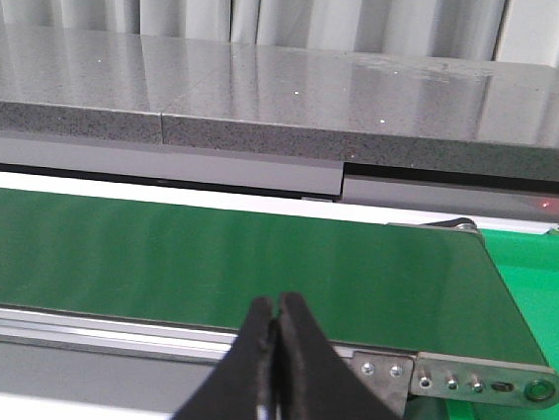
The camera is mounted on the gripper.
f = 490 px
sensor-to-point [415, 404] distance: 0.311 m.
sensor-to-point [287, 320] distance: 0.098 m.
sensor-to-point [238, 22] distance: 1.087 m.
sensor-to-point [47, 209] distance: 0.400 m.
sensor-to-point [17, 180] distance: 0.583 m.
